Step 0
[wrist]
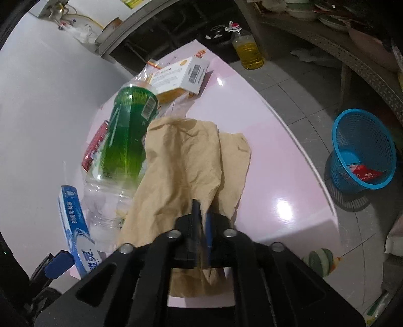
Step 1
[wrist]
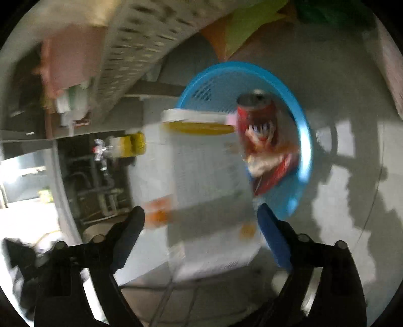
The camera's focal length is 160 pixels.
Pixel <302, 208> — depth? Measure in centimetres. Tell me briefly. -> Roughly 30.1 centimeters from the viewpoint.
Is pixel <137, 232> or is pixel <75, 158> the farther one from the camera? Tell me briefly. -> Pixel <75, 158> is more distant.
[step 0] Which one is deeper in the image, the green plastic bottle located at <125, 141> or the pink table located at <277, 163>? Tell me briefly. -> The green plastic bottle, it's more distant.
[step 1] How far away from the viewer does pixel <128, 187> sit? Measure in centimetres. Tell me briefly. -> I'd say 151.1 centimeters.
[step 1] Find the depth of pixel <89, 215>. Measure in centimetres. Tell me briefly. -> Roughly 130.6 centimeters from the viewpoint.
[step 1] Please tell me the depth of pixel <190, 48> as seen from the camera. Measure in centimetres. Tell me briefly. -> It's roughly 45.3 centimeters from the lens.
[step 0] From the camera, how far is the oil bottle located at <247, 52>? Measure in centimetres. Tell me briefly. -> About 78.4 centimeters from the camera.
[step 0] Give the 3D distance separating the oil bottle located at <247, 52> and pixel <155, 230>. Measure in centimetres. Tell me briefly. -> I get 110.1 centimeters.
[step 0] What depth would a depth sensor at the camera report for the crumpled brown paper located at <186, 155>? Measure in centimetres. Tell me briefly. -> Roughly 13.9 centimeters from the viewpoint.
